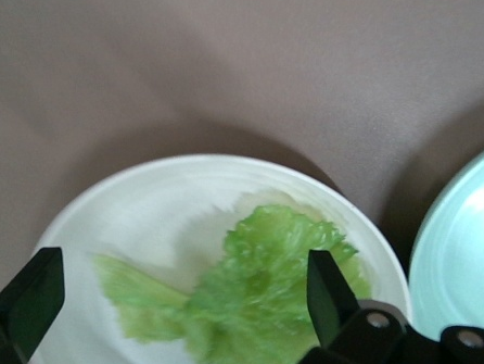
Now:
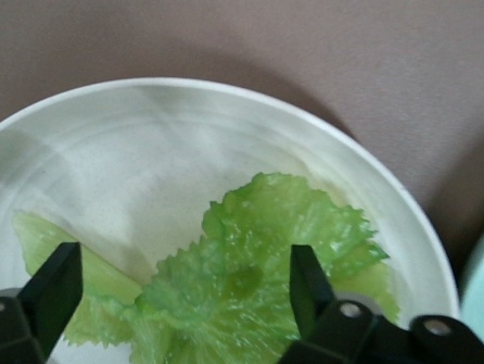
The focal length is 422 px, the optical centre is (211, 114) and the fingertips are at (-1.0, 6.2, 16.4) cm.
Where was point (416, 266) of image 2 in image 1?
[376, 255]
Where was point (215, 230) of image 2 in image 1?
[232, 250]
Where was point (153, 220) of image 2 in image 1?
[188, 247]
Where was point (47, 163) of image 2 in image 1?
[110, 218]
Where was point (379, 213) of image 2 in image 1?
[345, 222]
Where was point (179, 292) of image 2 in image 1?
[213, 295]
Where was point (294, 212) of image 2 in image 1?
[284, 230]
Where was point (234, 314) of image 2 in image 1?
[255, 307]
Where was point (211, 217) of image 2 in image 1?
[228, 241]
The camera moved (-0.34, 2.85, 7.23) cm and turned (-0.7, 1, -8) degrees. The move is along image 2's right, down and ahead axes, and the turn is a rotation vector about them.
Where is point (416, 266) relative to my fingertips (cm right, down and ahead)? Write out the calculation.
Match in image 1: (376, 255)
Lens distortion: small
Corrected for the turn = (376, 255) rotated by (0.7, -1, 8) degrees = (346, 269)
Parallax in x = 346 - 416 = -70 px
Pixels from centre = 346 - 211 = 135 px
Depth = (focal length × move right - pixels from centre × move ahead) / parallax = (422 × (-0.34) - 135 × 7.23) / (-70) = (-143.48 - 976.05) / (-70) = -1119.53 / (-70) = 16.0 cm
Right of the camera = (x - centre x) × depth / focal length = (416 - 211) × 16.0 / 422 = 7.8 cm
Down from the camera = (y - centre y) × depth / focal length = (266 - 114) × 16.0 / 422 = 5.8 cm
From the fingertips = (right, down, depth) - fingertips = (7.8, 5.8, 16.0) - (-1.0, 6.2, 16.4) = (8.8, -0.4, -0.4) cm
If I closed now, would that point be between the fingertips? no
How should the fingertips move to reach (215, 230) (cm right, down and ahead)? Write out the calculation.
Match in image 1: (232, 250)
Lens distortion: small, but the point shifts too little to triangulate reliably
Depth ≈ 16.8 cm
Right of the camera = (x - centre x) × depth / focal length = (215 - 211) × 16.8 / 422 = 0.2 cm
Down from the camera = (y - centre y) × depth / focal length = (230 - 114) × 16.8 / 422 = 4.6 cm
From the fingertips = (right, down, depth) - fingertips = (0.2, 4.6, 16.8) - (-1.0, 6.2, 16.4) = (1.2, -1.6, 0.4) cm
If I closed now, would that point be between the fingertips? maybe
